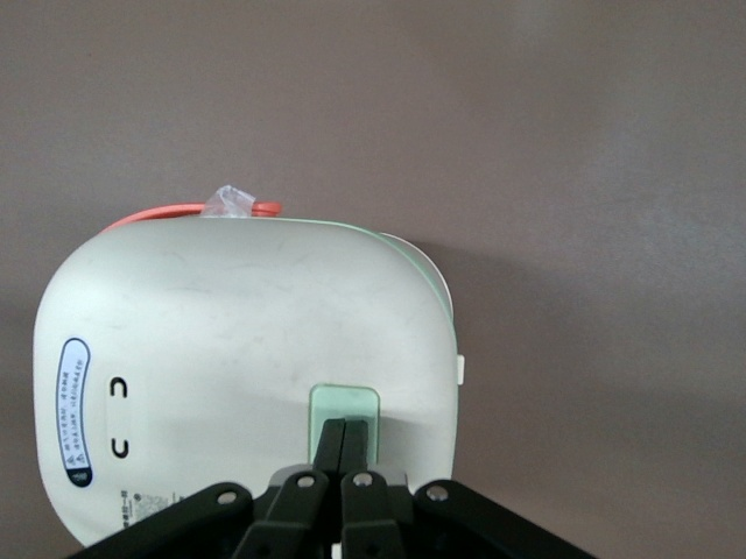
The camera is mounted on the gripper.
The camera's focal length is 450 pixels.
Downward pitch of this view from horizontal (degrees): 78
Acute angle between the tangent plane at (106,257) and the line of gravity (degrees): 65
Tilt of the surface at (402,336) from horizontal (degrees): 20
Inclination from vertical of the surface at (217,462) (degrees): 85
